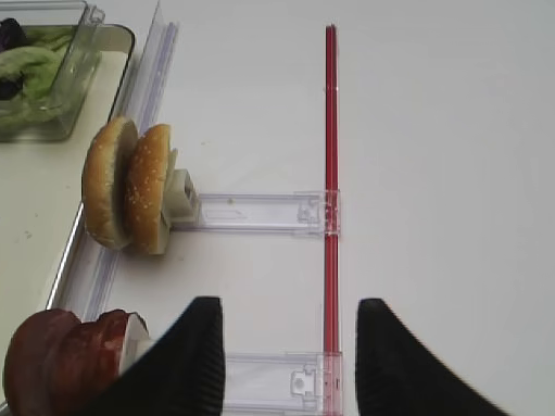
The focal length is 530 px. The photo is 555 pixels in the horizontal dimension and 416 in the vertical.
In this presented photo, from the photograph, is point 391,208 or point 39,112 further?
point 39,112

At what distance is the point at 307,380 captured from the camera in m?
0.338

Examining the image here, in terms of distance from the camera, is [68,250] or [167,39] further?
[167,39]

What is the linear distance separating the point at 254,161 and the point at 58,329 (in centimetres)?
19.8

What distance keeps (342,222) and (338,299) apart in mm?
63

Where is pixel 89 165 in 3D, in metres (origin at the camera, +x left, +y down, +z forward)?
(0.116, -0.026, 0.333)

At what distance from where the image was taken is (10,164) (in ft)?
1.490

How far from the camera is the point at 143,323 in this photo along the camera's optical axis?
33.0 centimetres

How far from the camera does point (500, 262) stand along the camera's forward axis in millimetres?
376

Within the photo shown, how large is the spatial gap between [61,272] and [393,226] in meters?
0.239

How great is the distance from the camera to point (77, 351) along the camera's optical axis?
29.9 centimetres

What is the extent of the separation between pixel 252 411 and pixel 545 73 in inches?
15.38

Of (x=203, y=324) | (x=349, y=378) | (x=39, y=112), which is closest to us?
(x=203, y=324)

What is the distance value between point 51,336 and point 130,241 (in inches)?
3.22

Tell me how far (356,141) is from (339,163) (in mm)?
28

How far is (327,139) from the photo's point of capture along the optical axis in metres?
0.450

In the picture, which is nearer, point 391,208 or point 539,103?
point 391,208

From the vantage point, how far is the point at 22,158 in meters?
0.457

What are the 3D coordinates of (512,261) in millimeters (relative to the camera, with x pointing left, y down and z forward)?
(-167, 38, 376)

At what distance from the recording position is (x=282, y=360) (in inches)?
13.62

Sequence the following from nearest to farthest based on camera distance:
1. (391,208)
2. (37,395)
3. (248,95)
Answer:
(37,395)
(391,208)
(248,95)

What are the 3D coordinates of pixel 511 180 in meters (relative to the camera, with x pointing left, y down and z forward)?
(-0.184, -0.021, 0.416)

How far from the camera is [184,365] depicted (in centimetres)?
8.8
